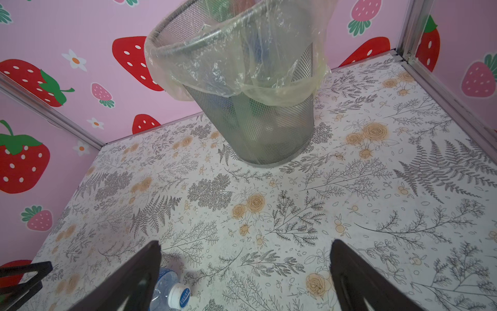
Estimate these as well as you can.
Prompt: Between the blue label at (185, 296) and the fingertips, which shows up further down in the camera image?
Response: The blue label at (185, 296)

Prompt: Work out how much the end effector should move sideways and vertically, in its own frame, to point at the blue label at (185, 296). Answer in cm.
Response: Left 10.2 centimeters / down 24.2 centimeters

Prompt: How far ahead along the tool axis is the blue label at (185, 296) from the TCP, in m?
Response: About 0.097 meters

